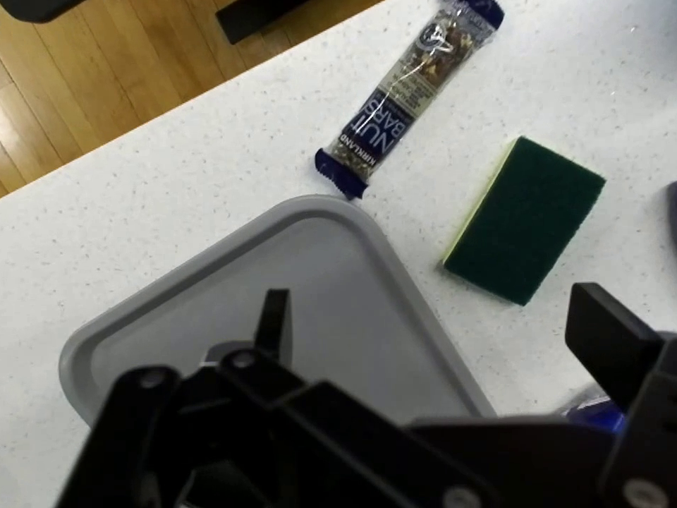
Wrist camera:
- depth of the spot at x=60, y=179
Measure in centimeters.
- The estimated depth of the spot at x=60, y=179 from the camera is 39.6cm.
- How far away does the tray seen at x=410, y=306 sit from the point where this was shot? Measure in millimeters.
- The z-distance from the camera to the tray seen at x=410, y=306 is 397mm.
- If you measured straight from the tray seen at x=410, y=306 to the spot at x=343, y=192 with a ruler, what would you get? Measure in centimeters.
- As the crow flies, the tray seen at x=410, y=306 to the spot at x=343, y=192 is 10.2cm.
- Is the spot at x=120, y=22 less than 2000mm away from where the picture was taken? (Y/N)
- Y
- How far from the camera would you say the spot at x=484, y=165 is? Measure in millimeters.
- The spot at x=484, y=165 sits 377mm from the camera.
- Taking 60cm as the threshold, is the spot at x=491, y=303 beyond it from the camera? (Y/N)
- N
